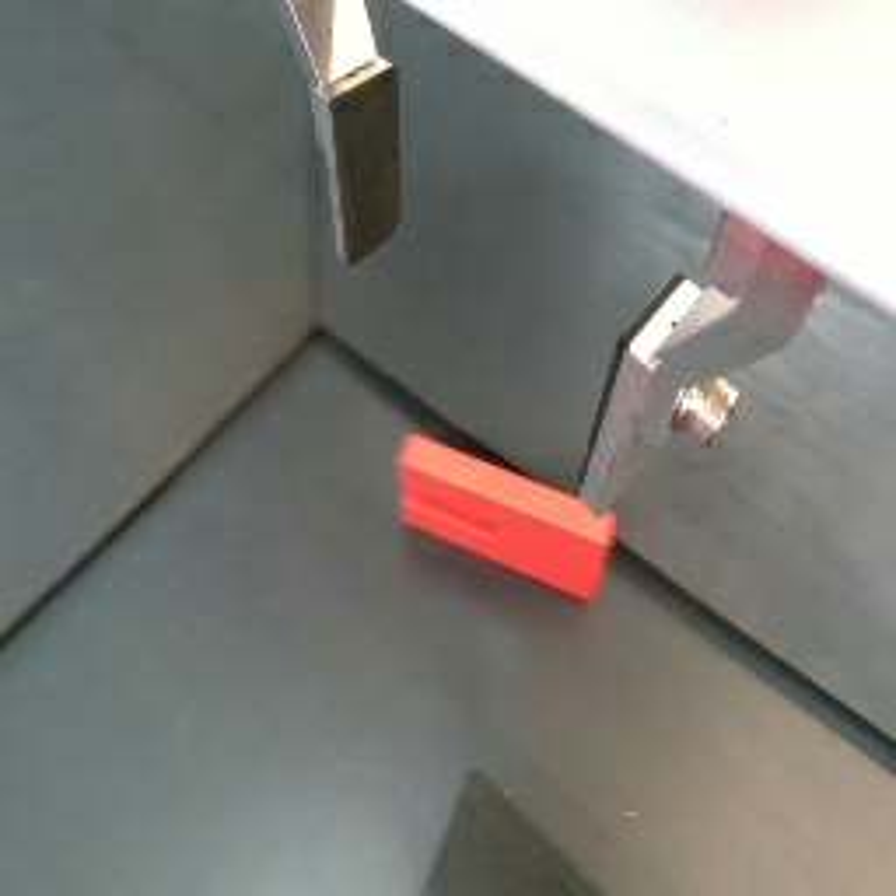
Query: What's your best estimate of how long the block at pixel (505, 519) is? [cm]
Result: 10.0 centimetres
